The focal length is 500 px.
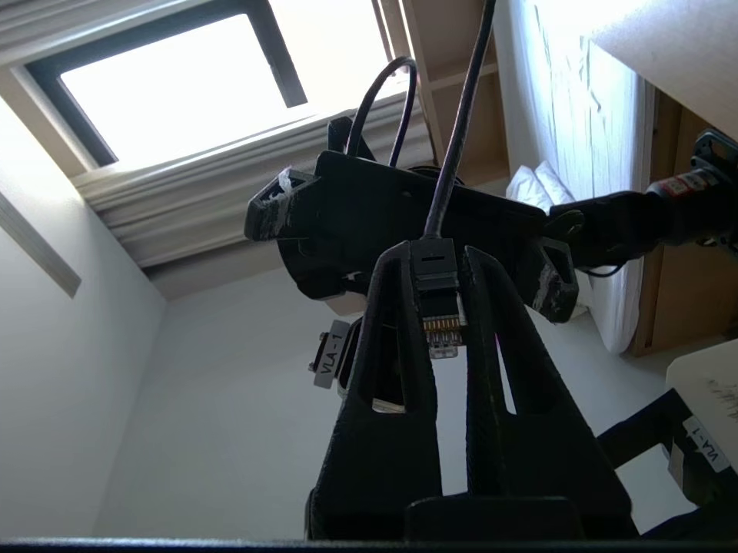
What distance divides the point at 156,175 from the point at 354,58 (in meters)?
1.22

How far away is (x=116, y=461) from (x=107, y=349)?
55.1 cm

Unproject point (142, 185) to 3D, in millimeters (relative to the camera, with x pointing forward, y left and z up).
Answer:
(2748, 1230, 496)

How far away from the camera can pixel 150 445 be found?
2.35 metres

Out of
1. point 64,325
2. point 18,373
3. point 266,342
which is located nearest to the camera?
point 18,373

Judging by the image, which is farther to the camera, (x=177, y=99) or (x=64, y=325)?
(x=177, y=99)

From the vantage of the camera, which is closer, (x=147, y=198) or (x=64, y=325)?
(x=64, y=325)

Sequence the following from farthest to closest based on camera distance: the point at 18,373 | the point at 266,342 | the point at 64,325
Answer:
1. the point at 266,342
2. the point at 64,325
3. the point at 18,373

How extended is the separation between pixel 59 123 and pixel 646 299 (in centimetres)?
291.8

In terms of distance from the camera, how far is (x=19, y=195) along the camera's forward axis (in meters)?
2.33

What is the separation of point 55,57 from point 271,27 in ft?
3.57

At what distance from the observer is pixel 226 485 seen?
2070 mm

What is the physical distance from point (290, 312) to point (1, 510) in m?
1.45

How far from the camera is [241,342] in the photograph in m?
2.71

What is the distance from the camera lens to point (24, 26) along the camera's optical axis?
7.498 ft

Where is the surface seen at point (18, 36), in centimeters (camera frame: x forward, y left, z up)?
(231.7, 159.2, 109.5)

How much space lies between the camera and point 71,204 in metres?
2.64

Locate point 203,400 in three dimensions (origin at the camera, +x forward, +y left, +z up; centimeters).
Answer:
(247.2, 81.4, -61.3)

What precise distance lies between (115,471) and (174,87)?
1.94 metres

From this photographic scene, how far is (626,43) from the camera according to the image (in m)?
0.63

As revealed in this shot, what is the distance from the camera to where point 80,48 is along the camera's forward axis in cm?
249.3

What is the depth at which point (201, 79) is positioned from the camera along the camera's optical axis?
263.3cm

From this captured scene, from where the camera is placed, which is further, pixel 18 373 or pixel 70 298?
pixel 70 298
